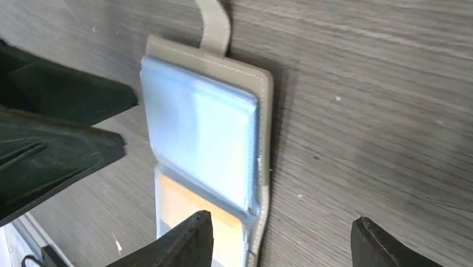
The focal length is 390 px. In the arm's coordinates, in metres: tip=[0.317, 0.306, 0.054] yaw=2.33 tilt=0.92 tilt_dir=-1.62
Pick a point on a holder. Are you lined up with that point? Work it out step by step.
Holder: pixel (207, 156)
Spot straight below the gripper: (339, 196)
Gap right in the picture ≈ -0.077 m
Gap up in the picture ≈ 0.009 m
Picture right, in the arm's axes = (cos(yaw), sin(yaw)) = (cos(2.33), sin(2.33)) = (-0.688, 0.725)
Picture up, in the arm's axes = (-sin(yaw), cos(yaw)) = (-0.725, -0.688)
Move = gap right × picture right + gap up × picture up = -0.077 × (-0.688, 0.725) + 0.009 × (-0.725, -0.688) = (0.046, -0.062) m
New position = tip + move = (0.317, 0.306) + (0.046, -0.062) = (0.363, 0.244) m
Length of the move = √(0.046² + (-0.062)²) = 0.077 m
Lined up (within 0.02 m)? 0.077 ≥ 0.02, so no
